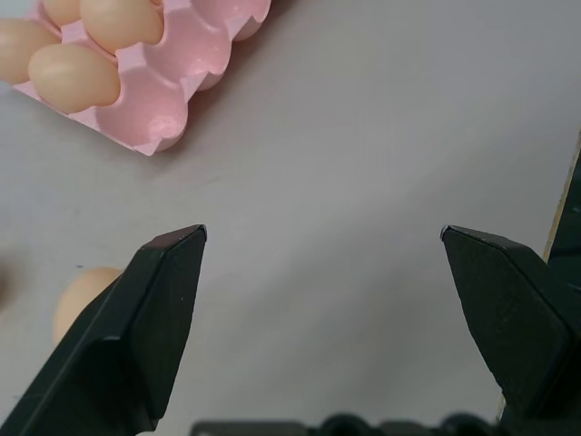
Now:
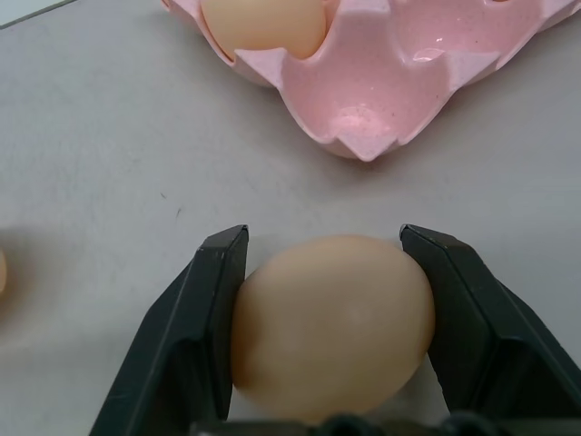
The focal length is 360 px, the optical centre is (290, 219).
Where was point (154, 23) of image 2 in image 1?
[19, 97]
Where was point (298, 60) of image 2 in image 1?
[108, 106]
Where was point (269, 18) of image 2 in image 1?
[80, 90]
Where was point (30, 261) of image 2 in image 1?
[3, 270]
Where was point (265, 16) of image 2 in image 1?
[77, 90]
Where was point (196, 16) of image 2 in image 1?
[39, 99]
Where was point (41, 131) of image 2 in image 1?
out of view
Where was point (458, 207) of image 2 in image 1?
[224, 158]
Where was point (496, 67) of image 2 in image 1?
[220, 71]
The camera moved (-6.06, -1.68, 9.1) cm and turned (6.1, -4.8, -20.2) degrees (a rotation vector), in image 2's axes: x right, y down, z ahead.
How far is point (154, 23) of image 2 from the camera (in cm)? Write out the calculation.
In image 1: (19, 97)
Lens distortion: small
Corrected for the turn = (19, 97) rotated by (-6.1, 4.8, 20.2) degrees = (118, 70)
Disparity in y = 70 - 23 = 47 px
Pixels from centre = 70 - 219 = -149 px
Depth = (focal length * move down - pixels from centre * move ahead) / disparity = (360 * (-1.68) - (-149) * 9.1) / 47 = (-604.8 - (-1355.9)) / 47 = 751.1 / 47 = 16.0 cm
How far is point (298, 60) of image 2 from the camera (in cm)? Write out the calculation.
In image 1: (108, 106)
Lens distortion: small
Corrected for the turn = (108, 106) rotated by (-6.1, 4.8, 20.2) degrees = (189, 103)
Disparity in x = 189 - 298 = -109 px
Pixels from centre = 189 - 290 = -101 px
Depth = (focal length * move right - pixels from centre * move ahead) / disparity = (360 * (-6.06) - (-101) * 9.1) / (-109) = (-2181.6 - (-919.1)) / (-109) = -1262.5 / (-109) = 11.6 cm
